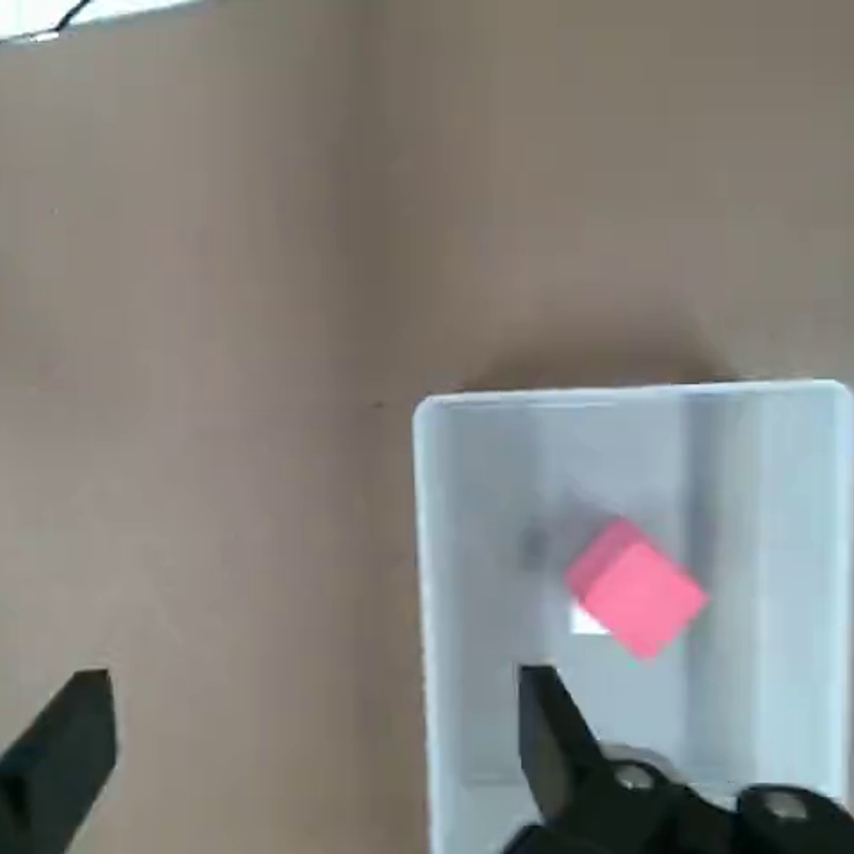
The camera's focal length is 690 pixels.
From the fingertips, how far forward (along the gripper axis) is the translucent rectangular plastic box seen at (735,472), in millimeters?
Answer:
320
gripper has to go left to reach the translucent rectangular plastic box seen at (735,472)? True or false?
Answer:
False.
